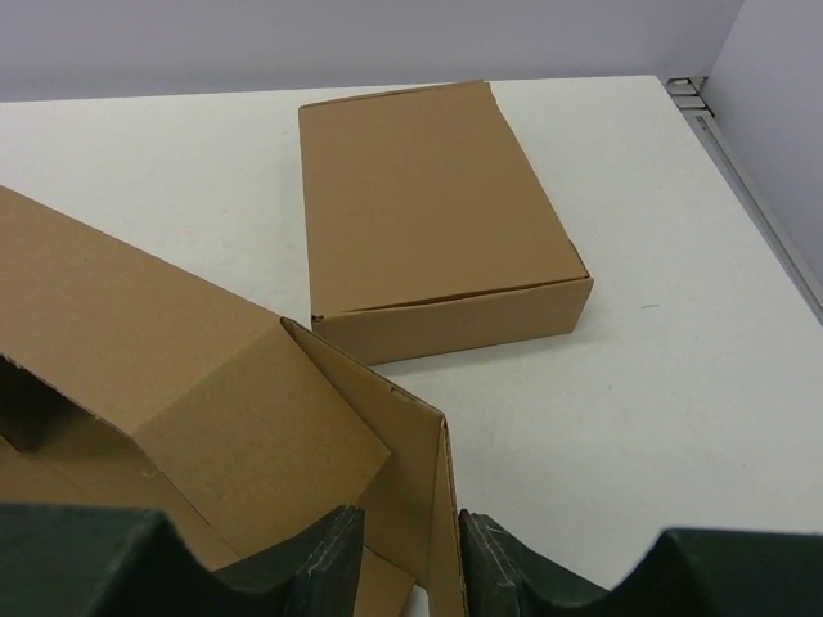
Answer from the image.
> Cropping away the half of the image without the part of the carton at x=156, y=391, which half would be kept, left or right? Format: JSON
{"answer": "left"}
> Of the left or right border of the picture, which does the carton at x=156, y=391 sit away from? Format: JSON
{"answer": "right"}
